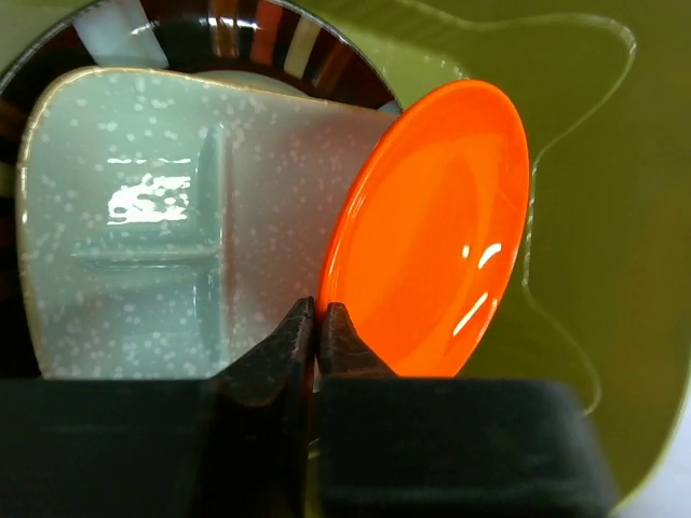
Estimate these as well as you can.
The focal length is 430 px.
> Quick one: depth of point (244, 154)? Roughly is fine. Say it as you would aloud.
eighteen centimetres
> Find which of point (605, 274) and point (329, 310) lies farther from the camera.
point (605, 274)
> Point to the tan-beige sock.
can't see any tan-beige sock
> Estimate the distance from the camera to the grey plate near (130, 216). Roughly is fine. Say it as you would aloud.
sixteen centimetres
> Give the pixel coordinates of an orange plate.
(432, 227)
